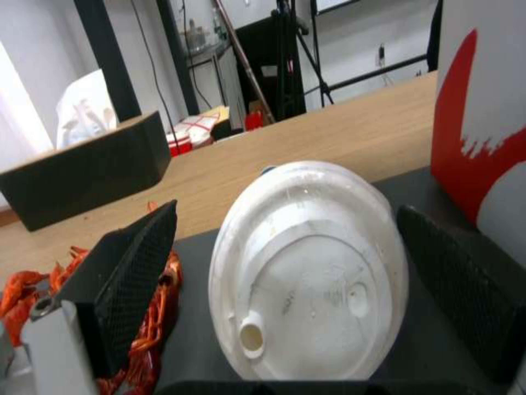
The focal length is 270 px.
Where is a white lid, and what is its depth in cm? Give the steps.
Position in the image: (306, 275)
Edges: (209, 270), (407, 270)
Apparent size = 407 - 209 = 198 px
Actual size ~ 8.7 cm
Distance = focal length * actual size / apparent size = 270 * 8.7 / 198 = 11.9 cm
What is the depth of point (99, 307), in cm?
7.1
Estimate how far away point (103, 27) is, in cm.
56.6
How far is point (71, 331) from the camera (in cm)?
6.6
